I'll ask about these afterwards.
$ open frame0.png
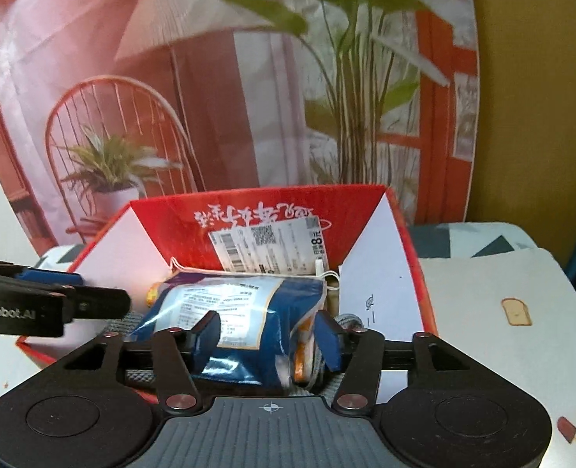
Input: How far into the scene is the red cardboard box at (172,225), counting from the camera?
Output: 32.3 centimetres
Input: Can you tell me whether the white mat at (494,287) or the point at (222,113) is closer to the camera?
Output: the white mat at (494,287)
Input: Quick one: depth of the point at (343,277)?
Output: 30.7 centimetres
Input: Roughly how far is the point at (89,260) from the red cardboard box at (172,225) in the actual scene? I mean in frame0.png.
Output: 10.7 centimetres
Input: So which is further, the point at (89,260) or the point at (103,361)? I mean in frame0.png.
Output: the point at (89,260)
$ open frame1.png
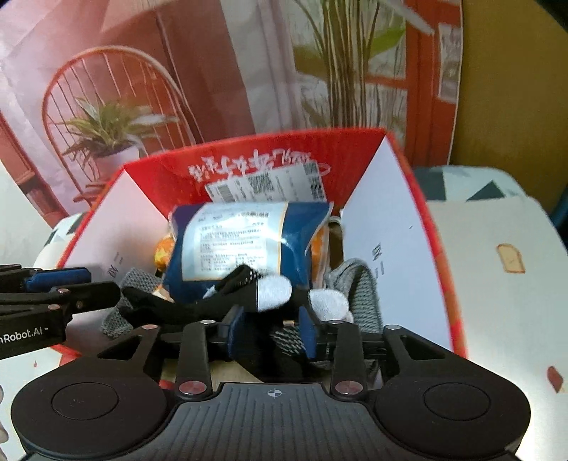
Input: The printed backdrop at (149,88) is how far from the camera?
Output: 38.5 centimetres
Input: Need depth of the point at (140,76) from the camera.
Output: 36.4 centimetres
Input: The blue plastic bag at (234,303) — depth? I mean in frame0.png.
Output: 21.2 centimetres
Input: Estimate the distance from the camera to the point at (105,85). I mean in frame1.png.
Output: 36.7 centimetres
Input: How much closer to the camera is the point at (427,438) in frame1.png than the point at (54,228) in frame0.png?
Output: 60.7 centimetres
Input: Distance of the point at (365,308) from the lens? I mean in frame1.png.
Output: 17.9 centimetres
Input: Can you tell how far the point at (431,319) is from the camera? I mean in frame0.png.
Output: 14.1 centimetres
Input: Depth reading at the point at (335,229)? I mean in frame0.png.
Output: 29.6 centimetres
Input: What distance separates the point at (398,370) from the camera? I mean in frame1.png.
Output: 6.1 centimetres
